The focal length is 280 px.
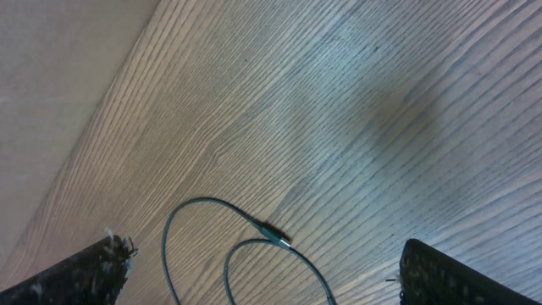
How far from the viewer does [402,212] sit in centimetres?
26.9

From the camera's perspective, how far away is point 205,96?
31.7 centimetres

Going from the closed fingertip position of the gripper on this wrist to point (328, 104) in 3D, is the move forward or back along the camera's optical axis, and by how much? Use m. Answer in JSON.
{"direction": "forward", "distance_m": 0.177}

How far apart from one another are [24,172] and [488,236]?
0.56m

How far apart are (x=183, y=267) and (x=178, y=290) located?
0.140 ft

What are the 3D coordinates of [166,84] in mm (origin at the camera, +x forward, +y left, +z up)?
(331, 123, 81)

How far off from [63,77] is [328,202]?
0.32 m

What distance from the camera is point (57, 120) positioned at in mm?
346

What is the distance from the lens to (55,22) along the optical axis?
0.25 meters

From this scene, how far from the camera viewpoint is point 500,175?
23.6cm

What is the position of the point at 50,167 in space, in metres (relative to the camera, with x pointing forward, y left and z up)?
(0.409, 0.328, -0.024)

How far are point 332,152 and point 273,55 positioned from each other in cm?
11.6

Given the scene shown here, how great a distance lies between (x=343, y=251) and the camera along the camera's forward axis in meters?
0.30

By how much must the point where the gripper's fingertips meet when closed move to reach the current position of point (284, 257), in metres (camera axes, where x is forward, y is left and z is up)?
(0.230, -0.020, -0.092)

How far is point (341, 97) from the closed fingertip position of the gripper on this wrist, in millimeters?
205

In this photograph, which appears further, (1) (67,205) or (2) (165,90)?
(1) (67,205)

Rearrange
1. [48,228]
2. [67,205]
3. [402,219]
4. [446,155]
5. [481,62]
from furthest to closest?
[48,228]
[67,205]
[402,219]
[446,155]
[481,62]

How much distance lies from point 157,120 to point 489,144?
35.1 cm

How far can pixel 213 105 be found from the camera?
1.034 ft

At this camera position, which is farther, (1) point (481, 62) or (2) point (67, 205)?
(2) point (67, 205)

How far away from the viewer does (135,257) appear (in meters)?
0.41

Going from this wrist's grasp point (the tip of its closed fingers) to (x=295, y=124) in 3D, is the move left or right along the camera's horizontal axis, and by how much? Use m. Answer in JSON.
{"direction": "right", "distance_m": 0.028}

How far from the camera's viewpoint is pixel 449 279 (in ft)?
0.23

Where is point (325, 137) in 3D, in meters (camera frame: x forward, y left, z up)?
(0.280, -0.058, 0.014)

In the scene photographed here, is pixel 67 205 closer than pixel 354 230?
No

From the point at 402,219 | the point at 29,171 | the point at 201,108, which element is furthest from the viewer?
the point at 29,171

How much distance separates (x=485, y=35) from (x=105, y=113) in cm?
42.9
